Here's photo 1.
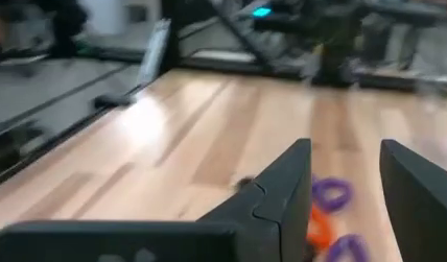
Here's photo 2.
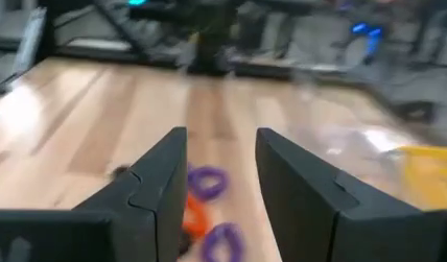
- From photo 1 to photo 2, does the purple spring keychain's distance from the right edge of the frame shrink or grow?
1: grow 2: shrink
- 1: grow
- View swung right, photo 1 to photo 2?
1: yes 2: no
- 1: yes
